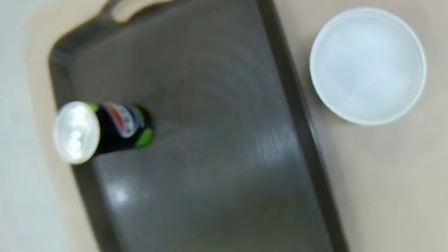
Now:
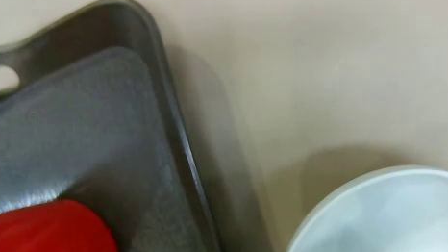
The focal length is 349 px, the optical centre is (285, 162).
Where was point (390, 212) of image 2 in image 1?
[350, 38]
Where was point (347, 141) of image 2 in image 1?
[327, 12]
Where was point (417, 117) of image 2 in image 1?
[359, 2]
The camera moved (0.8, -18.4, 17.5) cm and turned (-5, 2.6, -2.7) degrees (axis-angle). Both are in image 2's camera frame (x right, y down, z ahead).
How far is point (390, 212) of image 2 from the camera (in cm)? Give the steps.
In image 1: (350, 38)
Lens distortion: too large to triangulate
Estimated depth ≈ 16.6 cm
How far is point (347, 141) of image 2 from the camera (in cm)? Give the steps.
In image 1: (327, 12)
Lens distortion: too large to triangulate
Estimated depth ≈ 17.1 cm
